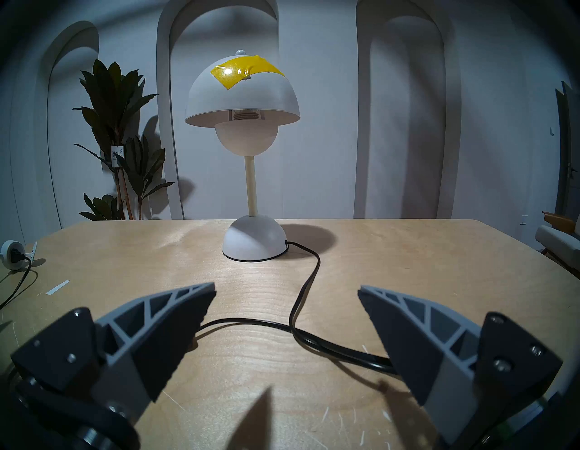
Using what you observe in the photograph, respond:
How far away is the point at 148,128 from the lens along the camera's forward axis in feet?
4.750

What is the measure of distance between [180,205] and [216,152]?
1.752ft

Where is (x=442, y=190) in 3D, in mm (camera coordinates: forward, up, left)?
(1886, 299, -1442)

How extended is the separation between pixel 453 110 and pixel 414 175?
65.7 cm

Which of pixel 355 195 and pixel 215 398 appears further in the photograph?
pixel 355 195

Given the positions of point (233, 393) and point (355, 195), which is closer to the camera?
point (233, 393)

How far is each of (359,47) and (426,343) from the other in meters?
2.119

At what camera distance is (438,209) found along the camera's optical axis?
1.964 m

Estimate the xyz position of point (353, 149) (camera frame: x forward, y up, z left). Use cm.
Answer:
(163.3, 55.9, -50.6)

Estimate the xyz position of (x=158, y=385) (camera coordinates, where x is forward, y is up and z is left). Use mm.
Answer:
(65, -56, 44)

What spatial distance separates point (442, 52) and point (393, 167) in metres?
1.153

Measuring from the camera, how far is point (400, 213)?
196.2 centimetres

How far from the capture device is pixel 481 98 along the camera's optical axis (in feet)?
4.959

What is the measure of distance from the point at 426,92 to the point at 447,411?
7.574 ft

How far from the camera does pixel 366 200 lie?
1915mm

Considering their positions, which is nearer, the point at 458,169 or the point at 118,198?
the point at 118,198

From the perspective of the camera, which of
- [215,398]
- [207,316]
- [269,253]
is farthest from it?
[269,253]

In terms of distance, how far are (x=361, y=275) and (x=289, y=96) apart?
0.921 feet

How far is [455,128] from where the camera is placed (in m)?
1.657

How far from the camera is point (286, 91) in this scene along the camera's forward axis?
0.305 m

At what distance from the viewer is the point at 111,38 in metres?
1.243

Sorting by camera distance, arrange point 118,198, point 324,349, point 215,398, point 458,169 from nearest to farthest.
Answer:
point 215,398
point 324,349
point 118,198
point 458,169

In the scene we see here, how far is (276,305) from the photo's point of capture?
25.7 cm
